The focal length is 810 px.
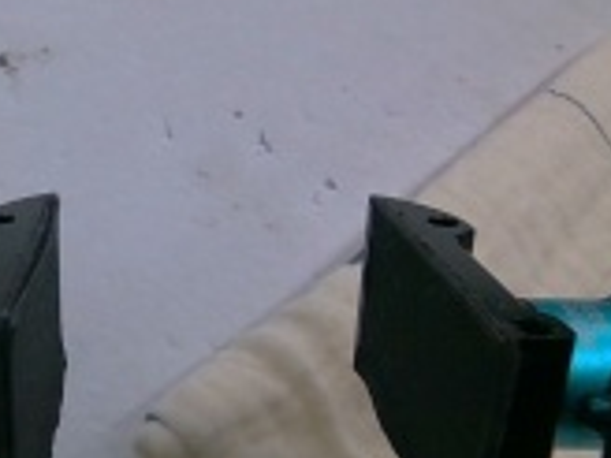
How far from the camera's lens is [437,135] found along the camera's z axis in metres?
0.192

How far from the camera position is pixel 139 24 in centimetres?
18.5

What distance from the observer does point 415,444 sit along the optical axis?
9.1cm

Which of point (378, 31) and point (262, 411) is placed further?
point (378, 31)

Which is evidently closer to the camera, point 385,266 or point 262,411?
point 385,266

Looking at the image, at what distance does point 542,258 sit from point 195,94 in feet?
0.258

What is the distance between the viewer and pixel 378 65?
0.201m

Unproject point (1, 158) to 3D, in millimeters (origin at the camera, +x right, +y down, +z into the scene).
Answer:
(-60, -14, 152)

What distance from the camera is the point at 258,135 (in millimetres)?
176

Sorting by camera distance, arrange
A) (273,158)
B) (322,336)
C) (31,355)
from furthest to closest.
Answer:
1. (273,158)
2. (322,336)
3. (31,355)

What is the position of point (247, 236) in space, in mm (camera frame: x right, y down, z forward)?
(-12, 1, 159)

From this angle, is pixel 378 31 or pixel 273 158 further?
pixel 378 31

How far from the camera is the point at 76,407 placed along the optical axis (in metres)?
0.129

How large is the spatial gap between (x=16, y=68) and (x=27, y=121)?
0.050 ft

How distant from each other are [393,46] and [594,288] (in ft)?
0.240

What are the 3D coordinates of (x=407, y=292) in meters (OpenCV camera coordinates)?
(0.011, 0.007, 0.095)

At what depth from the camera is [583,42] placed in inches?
9.04

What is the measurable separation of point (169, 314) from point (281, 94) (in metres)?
0.064

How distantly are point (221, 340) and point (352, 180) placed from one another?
0.165 ft

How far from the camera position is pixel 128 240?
5.92 inches

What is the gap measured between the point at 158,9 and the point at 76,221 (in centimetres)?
6.6

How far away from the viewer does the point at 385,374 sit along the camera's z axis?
9.9 centimetres

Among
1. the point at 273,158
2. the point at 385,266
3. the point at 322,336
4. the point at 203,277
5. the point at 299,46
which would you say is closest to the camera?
the point at 385,266
